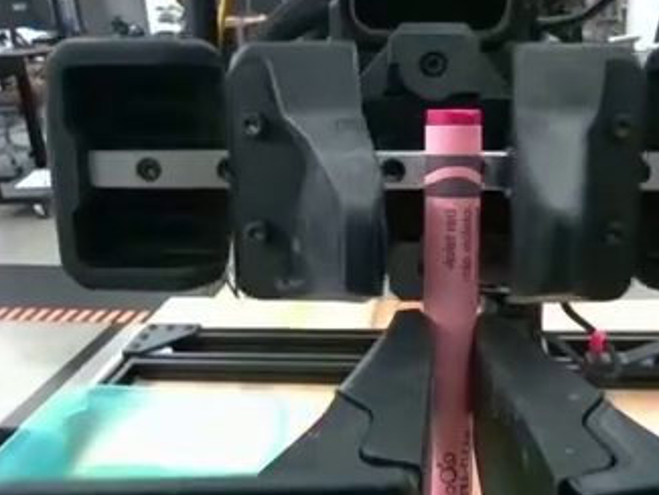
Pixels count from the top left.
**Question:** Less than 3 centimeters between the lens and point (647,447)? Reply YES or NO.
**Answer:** NO.

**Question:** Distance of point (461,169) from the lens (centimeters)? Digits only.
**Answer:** 10

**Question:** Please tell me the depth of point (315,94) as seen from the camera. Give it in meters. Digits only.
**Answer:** 0.14

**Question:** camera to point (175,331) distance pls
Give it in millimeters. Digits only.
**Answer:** 706

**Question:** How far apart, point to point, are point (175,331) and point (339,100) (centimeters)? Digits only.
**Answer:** 60

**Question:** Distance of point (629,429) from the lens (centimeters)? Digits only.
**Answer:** 7

